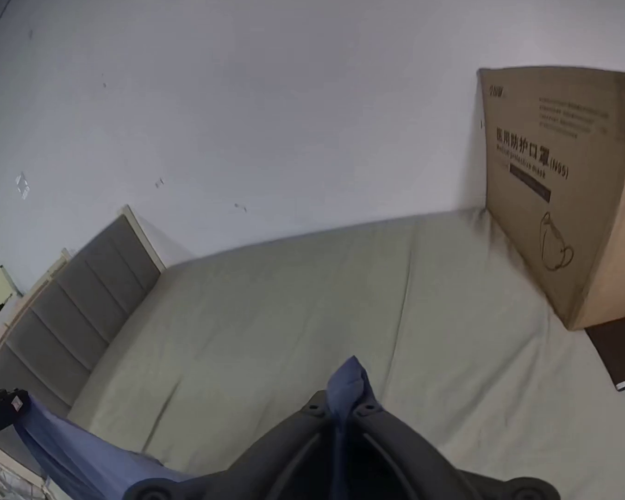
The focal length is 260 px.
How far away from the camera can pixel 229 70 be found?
0.741 m

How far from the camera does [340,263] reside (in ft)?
2.557

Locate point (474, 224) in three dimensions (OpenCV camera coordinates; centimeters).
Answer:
(52.7, -9.9, 75.6)

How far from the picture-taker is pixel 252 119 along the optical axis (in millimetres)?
835

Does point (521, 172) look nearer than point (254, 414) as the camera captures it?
No

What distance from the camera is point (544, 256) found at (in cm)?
45.9

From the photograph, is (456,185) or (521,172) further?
(456,185)

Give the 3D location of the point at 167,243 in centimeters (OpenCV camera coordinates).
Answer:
(-71.7, -5.1, 119.2)

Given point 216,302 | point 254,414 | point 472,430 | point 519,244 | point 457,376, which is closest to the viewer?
point 472,430

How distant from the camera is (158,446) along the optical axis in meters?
0.409

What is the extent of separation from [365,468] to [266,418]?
0.446 metres

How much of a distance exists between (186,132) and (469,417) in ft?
3.857

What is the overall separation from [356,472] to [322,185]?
3.011 ft

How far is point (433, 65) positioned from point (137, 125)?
3.628 ft

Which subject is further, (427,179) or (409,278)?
(427,179)

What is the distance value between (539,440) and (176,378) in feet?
2.600

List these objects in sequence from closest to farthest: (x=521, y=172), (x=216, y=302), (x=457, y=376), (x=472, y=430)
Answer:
(x=472, y=430)
(x=457, y=376)
(x=521, y=172)
(x=216, y=302)

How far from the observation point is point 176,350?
66.9cm

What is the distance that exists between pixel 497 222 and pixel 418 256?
336 mm

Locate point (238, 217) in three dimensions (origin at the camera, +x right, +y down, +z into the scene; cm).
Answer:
(-30.6, -13.8, 105.9)

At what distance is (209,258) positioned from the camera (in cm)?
112.9

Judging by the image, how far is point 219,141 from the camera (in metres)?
0.893

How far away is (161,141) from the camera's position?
0.914 metres
